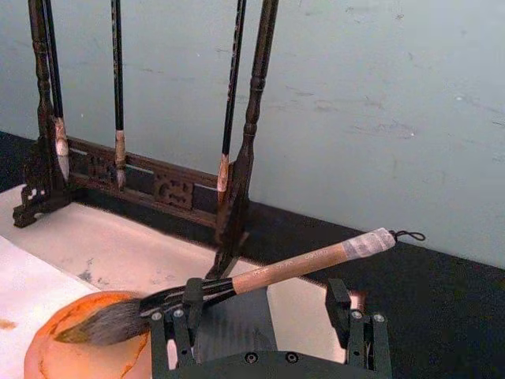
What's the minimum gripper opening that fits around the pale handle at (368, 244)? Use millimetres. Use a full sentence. The width across the pale handle at (368, 244) works out to 13mm.
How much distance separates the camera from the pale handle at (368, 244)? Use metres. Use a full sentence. Measured from the camera, the pale handle at (368, 244) is 0.206m away.
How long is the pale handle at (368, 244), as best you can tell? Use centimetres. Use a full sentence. The span of the pale handle at (368, 244) along its longest direction is 11.4cm.
